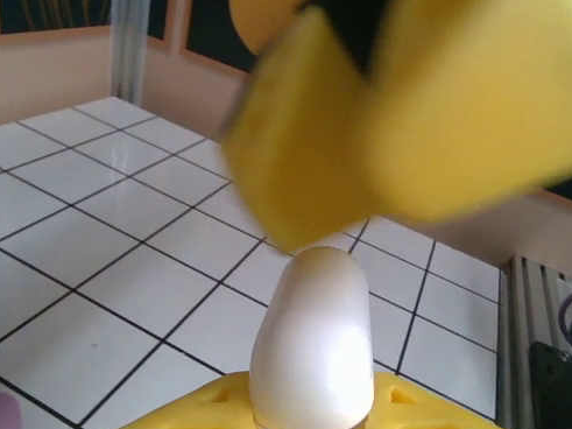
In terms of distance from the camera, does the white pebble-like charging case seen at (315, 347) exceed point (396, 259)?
No.

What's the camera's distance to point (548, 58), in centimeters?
Somewhere near 6.0 centimeters.

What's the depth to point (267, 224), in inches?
Maybe 3.3 inches.

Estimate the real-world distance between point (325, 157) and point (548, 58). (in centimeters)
I'd say 4.7 centimeters.

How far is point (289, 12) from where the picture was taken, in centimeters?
I'd say 70.4 centimeters.

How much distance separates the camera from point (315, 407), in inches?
2.7 inches from the camera.

